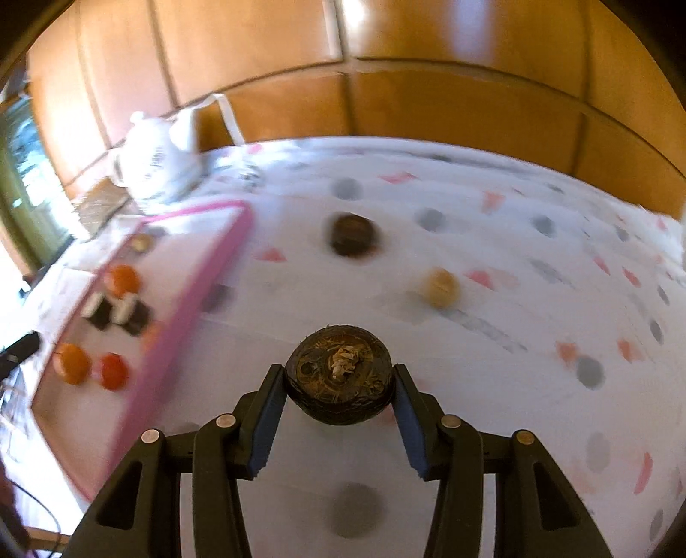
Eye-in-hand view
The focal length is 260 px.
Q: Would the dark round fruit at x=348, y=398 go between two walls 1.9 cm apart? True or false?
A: False.
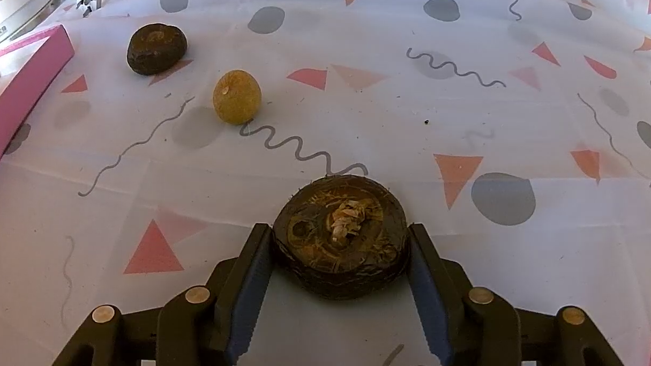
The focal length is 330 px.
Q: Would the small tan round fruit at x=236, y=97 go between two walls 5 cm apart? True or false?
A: True.
